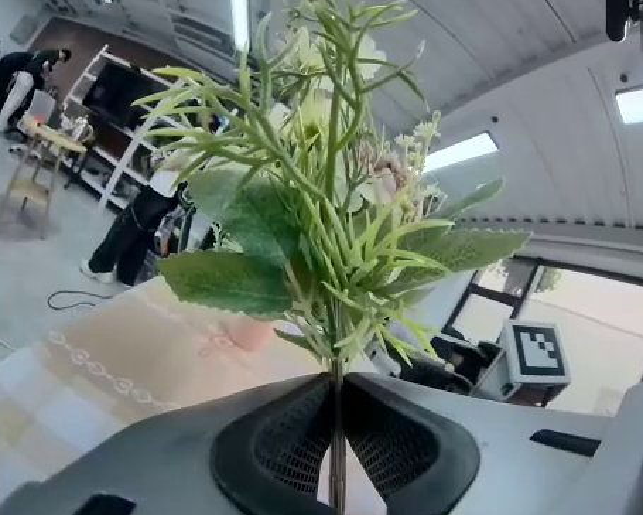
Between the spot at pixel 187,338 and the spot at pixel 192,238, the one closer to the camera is the spot at pixel 187,338.
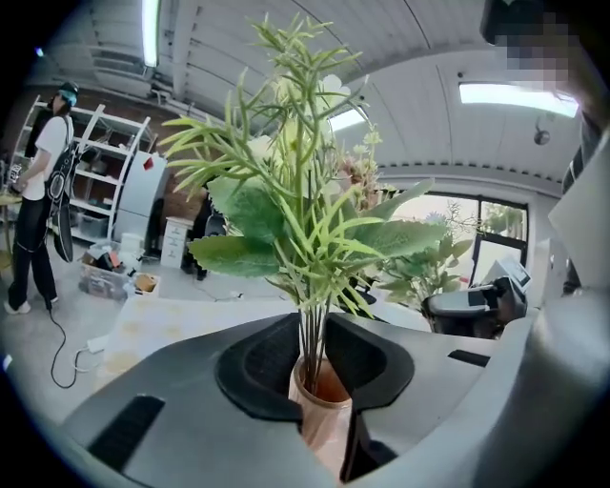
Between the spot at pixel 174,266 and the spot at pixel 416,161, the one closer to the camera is the spot at pixel 174,266.
